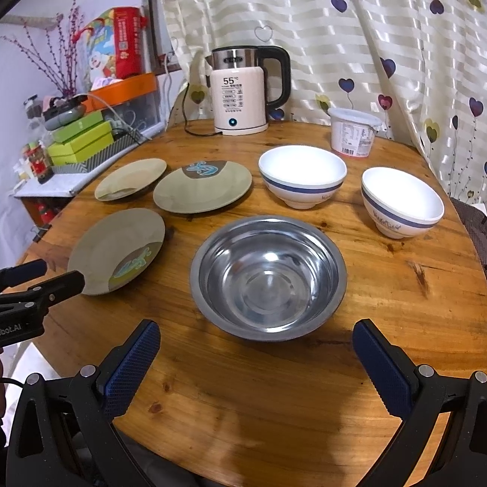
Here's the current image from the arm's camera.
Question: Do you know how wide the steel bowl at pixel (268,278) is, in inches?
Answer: I'd put it at 5.0 inches.

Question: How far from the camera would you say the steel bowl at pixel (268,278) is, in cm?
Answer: Its depth is about 22.6 centimetres.

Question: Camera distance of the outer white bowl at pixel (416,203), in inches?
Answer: It's about 9.8 inches away.

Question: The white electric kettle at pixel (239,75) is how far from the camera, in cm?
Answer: It's roughly 41.4 centimetres from the lens.

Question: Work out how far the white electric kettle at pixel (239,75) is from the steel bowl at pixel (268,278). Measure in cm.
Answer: It comes to 47.9 centimetres.

